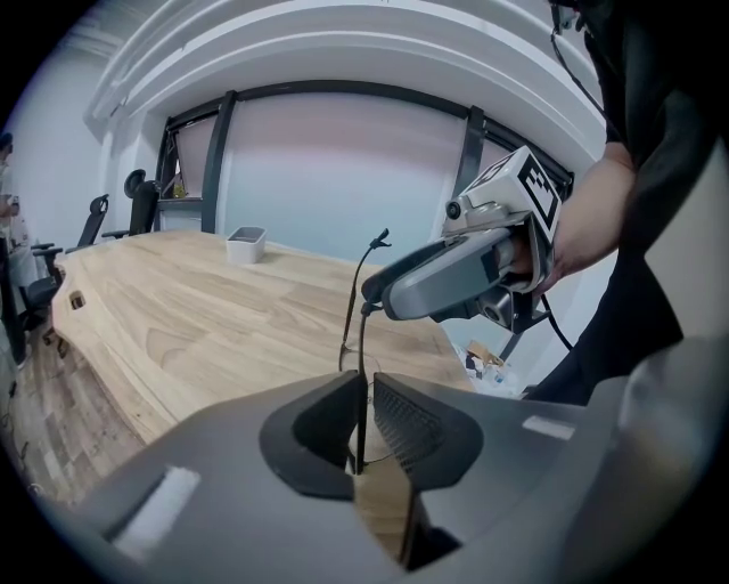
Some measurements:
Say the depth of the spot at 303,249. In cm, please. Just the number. 113.9
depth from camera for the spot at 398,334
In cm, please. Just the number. 28.6
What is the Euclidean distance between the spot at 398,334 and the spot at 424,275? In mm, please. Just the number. 203
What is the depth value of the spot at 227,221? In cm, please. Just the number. 112.6
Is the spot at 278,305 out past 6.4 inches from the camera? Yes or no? yes
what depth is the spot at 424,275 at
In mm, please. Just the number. 104
